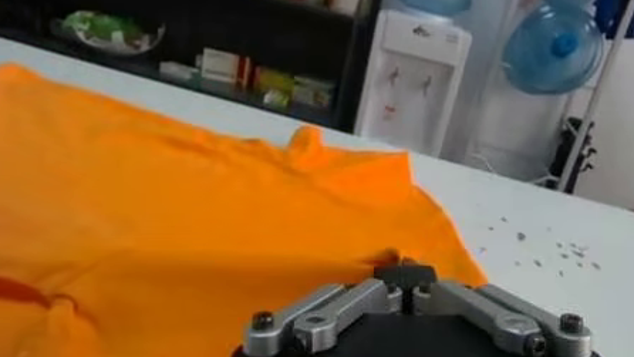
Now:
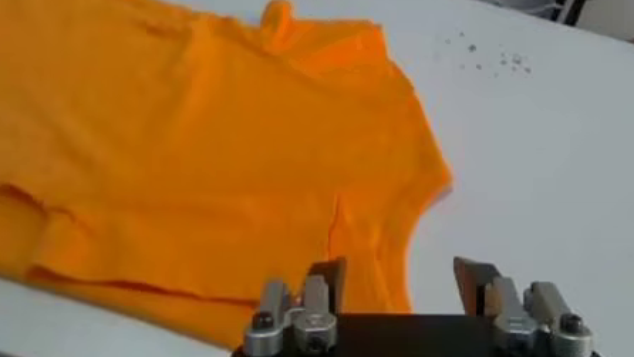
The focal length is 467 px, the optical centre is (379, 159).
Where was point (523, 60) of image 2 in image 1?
[586, 250]
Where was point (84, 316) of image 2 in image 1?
out of view
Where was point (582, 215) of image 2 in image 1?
out of view
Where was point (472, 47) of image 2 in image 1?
[521, 234]
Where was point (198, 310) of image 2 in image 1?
out of view
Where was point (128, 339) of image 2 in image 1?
out of view
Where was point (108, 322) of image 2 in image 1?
out of view
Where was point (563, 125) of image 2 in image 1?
out of view
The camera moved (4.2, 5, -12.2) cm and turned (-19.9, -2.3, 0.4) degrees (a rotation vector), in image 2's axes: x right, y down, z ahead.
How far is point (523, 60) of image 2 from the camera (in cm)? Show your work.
In image 1: (586, 250)
Lens distortion: small
Without the rotation = (586, 250) rotated by (19.9, 2.3, -0.4) degrees = (608, 85)
Disparity in x = 608 - 523 = 85 px
Pixels from centre = 608 - 379 = 229 px
Depth = (focal length * move right - pixels from centre * move ahead) / disparity = (467 * 4.2 - 229 * (-12.2)) / 85 = (1961.4 - (-2793.8)) / 85 = 4755.2 / 85 = 55.9 cm
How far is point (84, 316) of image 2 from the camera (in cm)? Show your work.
In image 1: out of view, so can't triangulate
Estimated depth ~ 24.9 cm
